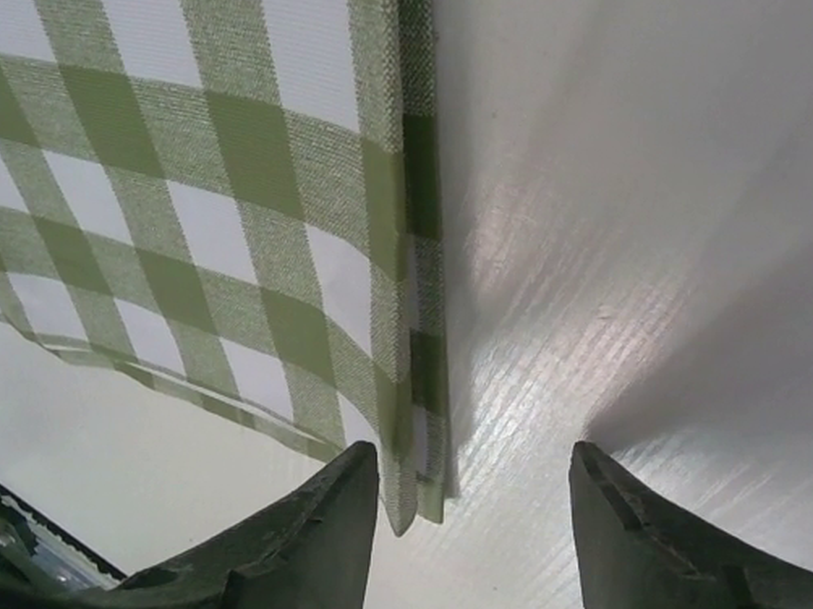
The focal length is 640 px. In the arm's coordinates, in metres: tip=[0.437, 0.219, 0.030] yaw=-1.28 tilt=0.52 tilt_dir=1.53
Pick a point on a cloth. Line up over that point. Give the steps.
Cloth: at (200, 182)
Going straight down, the gripper lands at: (501, 409)
Gap right in the picture ≈ -0.087 m
Gap up in the picture ≈ 0.042 m
Picture right, in the arm's axes = (cos(yaw), sin(yaw)) = (cos(-1.28), sin(-1.28)) = (0.287, -0.958)
Picture up, in the arm's axes = (-sin(yaw), cos(yaw)) = (0.958, 0.287)
Move = gap right * picture right + gap up * picture up = -0.087 * (0.287, -0.958) + 0.042 * (0.958, 0.287) = (0.015, 0.095) m
Goal = tip + move = (0.437, 0.219) + (0.015, 0.095) = (0.452, 0.314) m
Distance to move = sqrt(0.015^2 + 0.095^2) = 0.096 m
Lined up before moving (within 0.02 m)? 0.096 >= 0.02, so no
